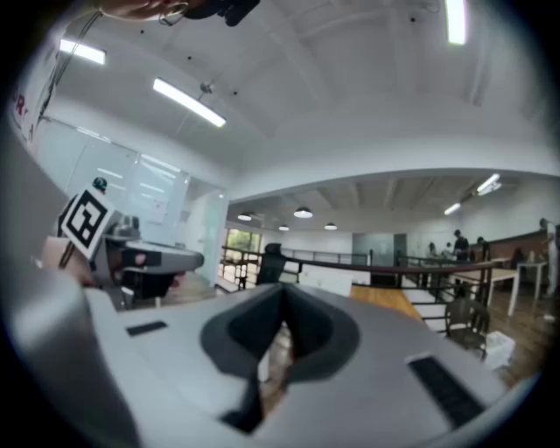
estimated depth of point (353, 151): 5 feet
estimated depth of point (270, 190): 8 feet
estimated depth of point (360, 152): 5 feet
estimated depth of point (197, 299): 6 feet
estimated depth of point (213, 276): 9 feet
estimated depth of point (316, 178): 6 feet
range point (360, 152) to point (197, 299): 12 feet
